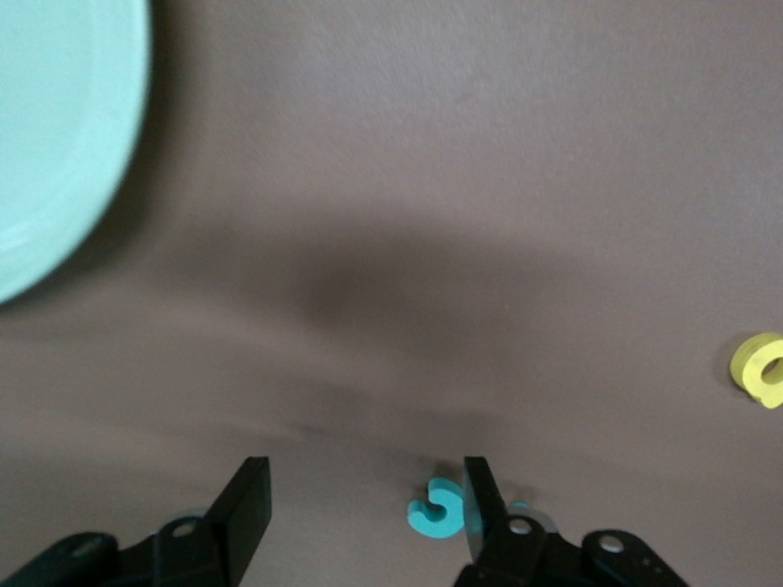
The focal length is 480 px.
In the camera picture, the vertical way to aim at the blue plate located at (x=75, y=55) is up.
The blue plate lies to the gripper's left.
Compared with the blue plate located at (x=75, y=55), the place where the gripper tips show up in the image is lower.
